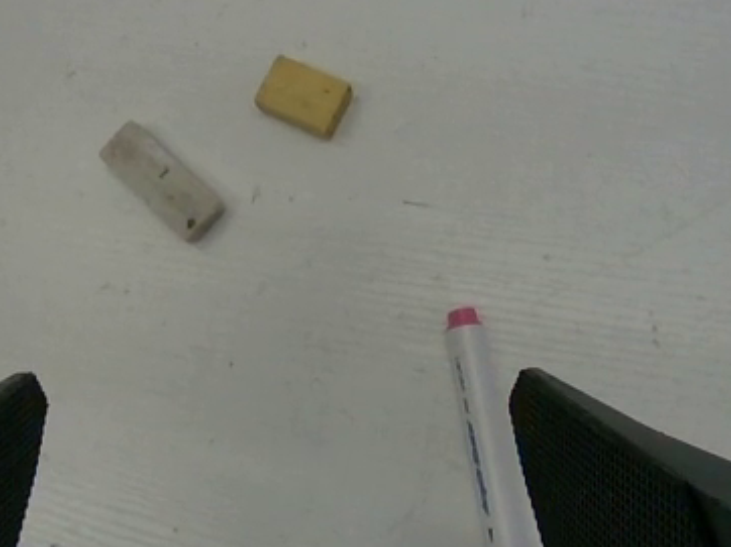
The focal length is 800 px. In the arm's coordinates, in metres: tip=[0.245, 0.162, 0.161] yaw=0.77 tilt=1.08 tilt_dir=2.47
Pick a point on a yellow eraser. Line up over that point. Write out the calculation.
Yellow eraser: at (297, 95)
Spot straight below the gripper: (374, 404)
Offset right in the image ≈ -0.026 m
Offset up in the image ≈ 0.117 m
Image right, in the arm's axes = (cos(yaw), sin(yaw)) = (cos(0.77), sin(0.77)) = (0.718, 0.696)
Image up, in the arm's axes = (-sin(yaw), cos(yaw)) = (-0.696, 0.718)
Move = offset right × image right + offset up × image up = -0.026 × (0.718, 0.696) + 0.117 × (-0.696, 0.718) = (-0.100, 0.066) m
Target = tip + move = (0.245, 0.162) + (-0.100, 0.066) = (0.145, 0.228) m
Length of the move = √((-0.100)² + 0.066²) = 0.120 m
Lined up already (within 0.02 m)? 0.120 ≥ 0.02, so no
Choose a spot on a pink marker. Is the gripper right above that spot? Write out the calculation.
Pink marker: at (491, 441)
Spot straight below the gripper: (374, 404)
Offset right in the image ≈ 0.041 m
Offset up in the image ≈ -0.014 m
Image right, in the arm's axes = (cos(yaw), sin(yaw)) = (cos(0.77), sin(0.77)) = (0.718, 0.696)
Image up, in the arm's axes = (-sin(yaw), cos(yaw)) = (-0.696, 0.718)
Move = offset right × image right + offset up × image up = 0.041 × (0.718, 0.696) + (-0.014) × (-0.696, 0.718) = (0.039, 0.018) m
Target = tip + move = (0.245, 0.162) + (0.039, 0.018) = (0.284, 0.180) m
Length of the move = √(0.039² + 0.018²) = 0.043 m
Lined up (within 0.02 m)? 0.043 ≥ 0.02, so no
